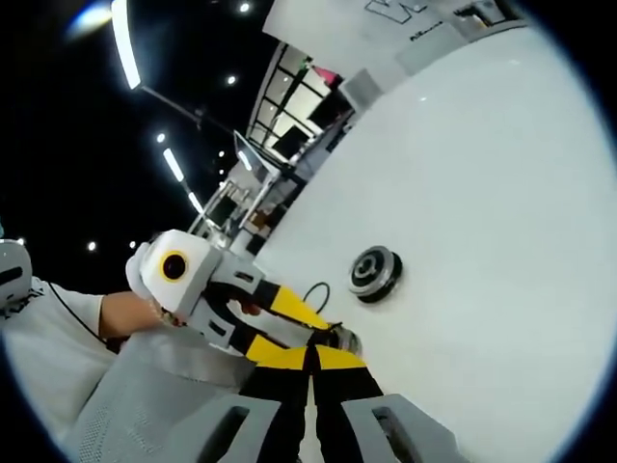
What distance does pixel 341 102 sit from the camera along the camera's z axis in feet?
8.43

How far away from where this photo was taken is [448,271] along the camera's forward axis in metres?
0.11

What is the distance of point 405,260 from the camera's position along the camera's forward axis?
0.475ft

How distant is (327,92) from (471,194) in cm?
358.7

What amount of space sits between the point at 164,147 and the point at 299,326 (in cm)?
355.2

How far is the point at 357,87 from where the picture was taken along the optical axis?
1.25m

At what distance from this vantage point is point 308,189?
63.9 cm

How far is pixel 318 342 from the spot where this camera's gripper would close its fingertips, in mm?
8

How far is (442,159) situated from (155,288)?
11.94 inches

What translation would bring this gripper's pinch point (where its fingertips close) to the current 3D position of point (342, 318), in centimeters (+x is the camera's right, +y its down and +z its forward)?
(2.2, -0.1, 3.6)

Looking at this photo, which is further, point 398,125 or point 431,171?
point 398,125

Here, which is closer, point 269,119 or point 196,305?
point 196,305

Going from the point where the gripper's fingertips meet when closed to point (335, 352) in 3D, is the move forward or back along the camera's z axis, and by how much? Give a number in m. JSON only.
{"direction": "back", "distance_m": 0.032}

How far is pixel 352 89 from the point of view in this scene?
1243 mm

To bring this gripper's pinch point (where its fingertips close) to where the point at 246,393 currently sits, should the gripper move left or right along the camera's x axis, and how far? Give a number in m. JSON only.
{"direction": "left", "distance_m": 0.027}

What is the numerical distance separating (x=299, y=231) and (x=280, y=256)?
0.220 feet

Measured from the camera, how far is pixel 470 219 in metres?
0.11

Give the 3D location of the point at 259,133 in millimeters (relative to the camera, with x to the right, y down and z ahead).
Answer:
(-1277, -2793, 4413)

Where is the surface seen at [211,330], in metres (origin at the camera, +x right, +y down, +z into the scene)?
(-0.086, 0.073, 0.150)

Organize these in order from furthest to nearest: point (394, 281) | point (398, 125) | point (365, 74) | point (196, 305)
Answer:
point (365, 74) > point (398, 125) > point (196, 305) > point (394, 281)

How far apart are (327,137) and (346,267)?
7.079 ft

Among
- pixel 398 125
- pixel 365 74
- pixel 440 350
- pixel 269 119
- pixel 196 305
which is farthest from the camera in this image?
pixel 269 119

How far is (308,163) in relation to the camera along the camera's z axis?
2.18 metres

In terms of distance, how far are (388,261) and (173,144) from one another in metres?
3.69

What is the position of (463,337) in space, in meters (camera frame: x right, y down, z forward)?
(0.078, 0.047, 0.075)

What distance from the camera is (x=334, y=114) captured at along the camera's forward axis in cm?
284.9

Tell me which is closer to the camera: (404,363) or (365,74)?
(404,363)
